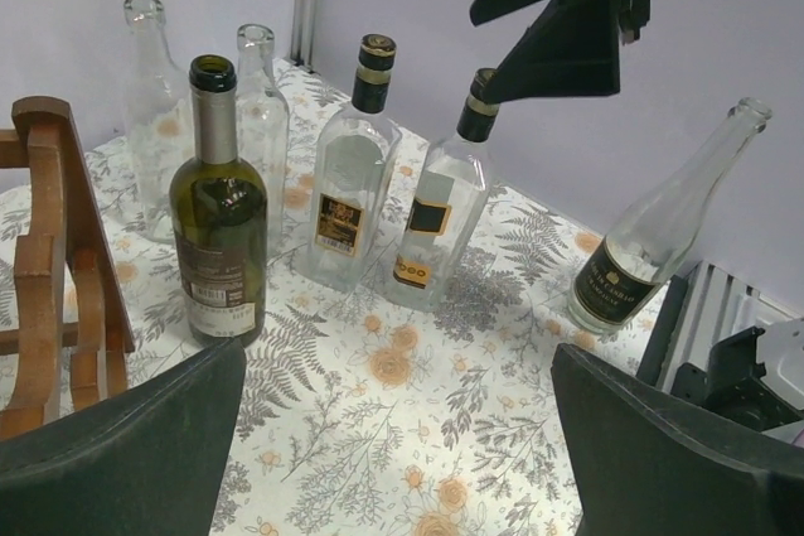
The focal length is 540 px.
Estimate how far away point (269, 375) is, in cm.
53.5
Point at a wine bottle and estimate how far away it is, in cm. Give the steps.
Position in the image: (634, 262)
Edges: (585, 328), (755, 100)
Size in pixels = √((755 - 585)² + (328 - 100)²) = 284 px
Actual size ≈ 29.5 cm
Depth = focal length · actual size / size in pixels = 540 · 29.5 / 284 = 56.1 cm
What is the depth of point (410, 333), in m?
0.603
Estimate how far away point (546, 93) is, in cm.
32.4
